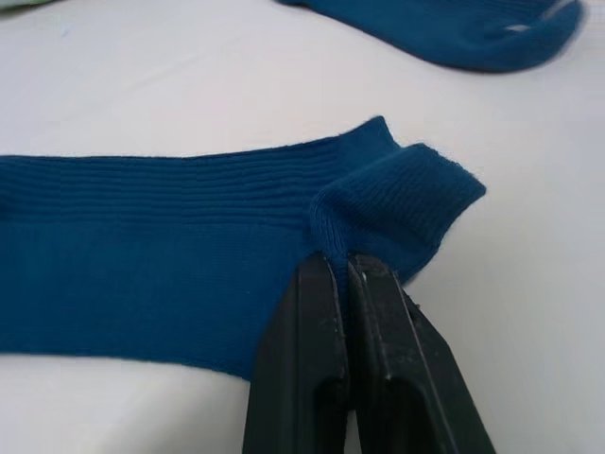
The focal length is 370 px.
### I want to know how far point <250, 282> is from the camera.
around 10.0 cm

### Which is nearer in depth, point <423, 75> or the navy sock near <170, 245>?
the navy sock near <170, 245>

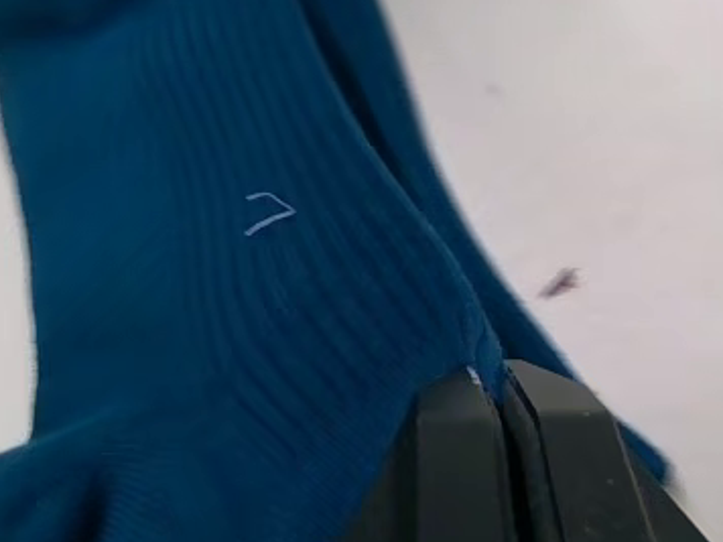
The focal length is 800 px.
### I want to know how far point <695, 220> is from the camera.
around 13.4 cm

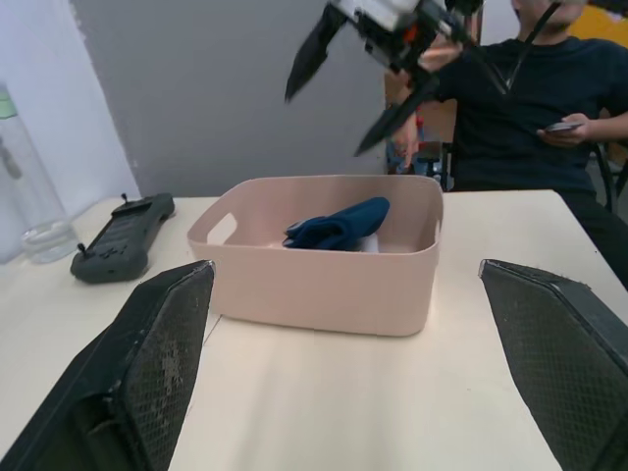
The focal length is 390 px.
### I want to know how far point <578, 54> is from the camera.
around 90.4 cm

